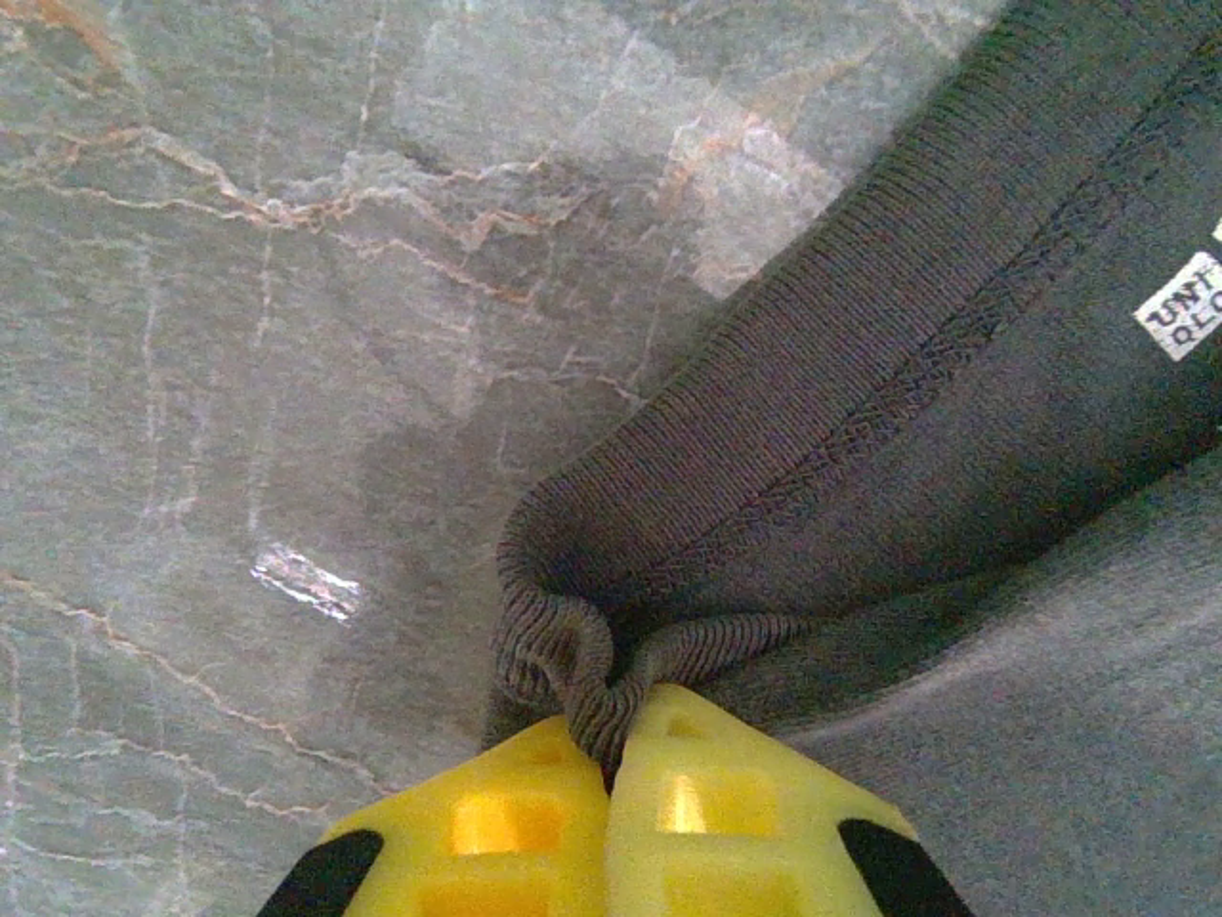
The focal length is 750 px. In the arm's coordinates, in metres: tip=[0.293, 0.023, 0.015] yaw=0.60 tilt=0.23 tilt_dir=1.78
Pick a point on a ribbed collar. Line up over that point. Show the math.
Ribbed collar: pixel (573, 669)
Going straight down, the gripper lands at: (608, 719)
Gap right in the picture ~ -0.004 m
Gap up in the picture ~ 0.012 m
Picture right, in the arm's axes = (cos(yaw), sin(yaw)) = (cos(0.60), sin(0.60)) = (0.825, 0.565)
Picture up, in the arm's axes = (-sin(yaw), cos(yaw)) = (-0.565, 0.825)
Move = gap right * picture right + gap up * picture up = -0.004 * (0.825, 0.565) + 0.012 * (-0.565, 0.825) = (-0.010, 0.008) m
Goal = tip + move = (0.293, 0.023) + (-0.010, 0.008) = (0.283, 0.031) m
Length of the move = sqrt((-0.010)**2 + 0.008**2) = 0.013 m
Lined up before the move (within 0.02 m)? 0.013 < 0.02, so yes
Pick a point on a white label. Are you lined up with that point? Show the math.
White label: pixel (1184, 306)
Going straight down, the gripper lands at: (608, 719)
Gap right in the picture ~ 0.067 m
Gap up in the picture ~ 0.051 m
Picture right, in the arm's axes = (cos(yaw), sin(yaw)) = (cos(0.60), sin(0.60)) = (0.825, 0.565)
Picture up, in the arm's axes = (-sin(yaw), cos(yaw)) = (-0.565, 0.825)
Move = gap right * picture right + gap up * picture up = 0.067 * (0.825, 0.565) + 0.051 * (-0.565, 0.825) = (0.026, 0.080) m
Goal = tip + move = (0.293, 0.023) + (0.026, 0.080) = (0.319, 0.103) m
Length of the move = sqrt(0.026**2 + 0.080**2) = 0.084 m
Lined up (within 0.02 m)? 0.084 >= 0.02, so no
